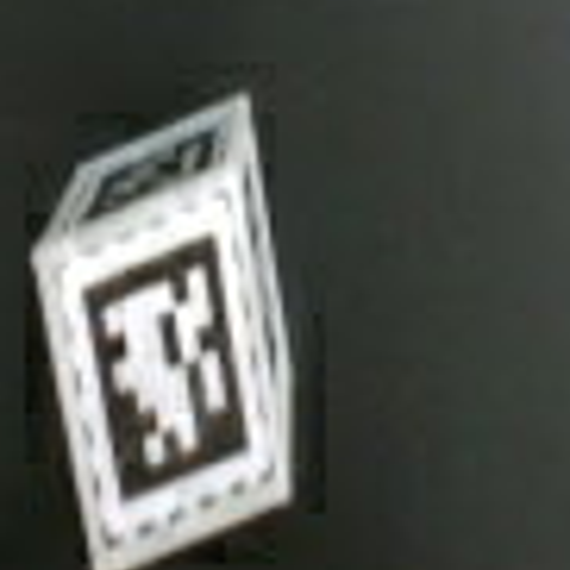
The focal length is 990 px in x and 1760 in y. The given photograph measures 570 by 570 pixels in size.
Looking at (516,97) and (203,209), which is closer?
(203,209)

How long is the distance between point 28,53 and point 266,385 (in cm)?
5.6

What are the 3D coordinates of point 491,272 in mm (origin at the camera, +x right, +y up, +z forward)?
(37, 1, 177)

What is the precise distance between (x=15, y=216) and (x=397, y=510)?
7.5 centimetres

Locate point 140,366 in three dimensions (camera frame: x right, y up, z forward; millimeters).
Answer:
(-21, -7, 149)

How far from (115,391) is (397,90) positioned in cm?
5.8

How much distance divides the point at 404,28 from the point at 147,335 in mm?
55

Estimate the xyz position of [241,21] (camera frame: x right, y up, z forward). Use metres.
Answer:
(-0.008, 0.026, 0.170)

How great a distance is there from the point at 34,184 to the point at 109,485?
40 millimetres

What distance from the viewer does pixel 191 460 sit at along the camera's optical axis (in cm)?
15.1

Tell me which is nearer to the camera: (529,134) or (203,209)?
(203,209)

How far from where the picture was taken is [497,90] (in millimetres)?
172

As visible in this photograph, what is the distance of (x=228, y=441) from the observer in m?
0.15

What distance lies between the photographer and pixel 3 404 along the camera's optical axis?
182mm

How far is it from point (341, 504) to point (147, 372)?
0.05m

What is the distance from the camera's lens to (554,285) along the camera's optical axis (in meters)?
0.18

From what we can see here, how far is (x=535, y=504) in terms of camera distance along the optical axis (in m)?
0.18

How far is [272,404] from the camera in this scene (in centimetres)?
15.0

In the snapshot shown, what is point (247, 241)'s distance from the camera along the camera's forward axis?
146 millimetres

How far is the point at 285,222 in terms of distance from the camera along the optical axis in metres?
0.18
